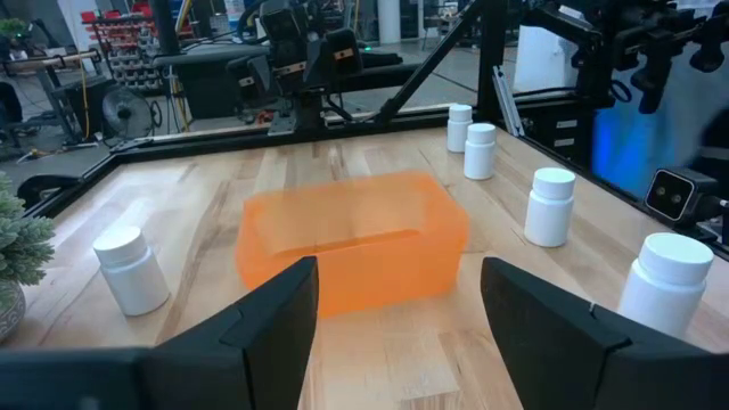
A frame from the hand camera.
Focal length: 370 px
Please report the left/right offset of the bottle at 664,288 from the gripper.
(1) 7.6 inches left (2) 7.6 inches right
Answer: 2
What's the along-axis gap between the gripper tips and the bottle at 664,288?
(1) 4.7 inches (2) 1.7 inches (3) 3.3 inches (4) 2.3 inches
Answer: 1
Would the gripper have to move left or right to meet the green plant at 26,251?
(1) left (2) right
Answer: 1
Is moving up or moving down in the wrist cam view what aims the gripper at the bottle at 664,288?
(1) down (2) up
Answer: 1
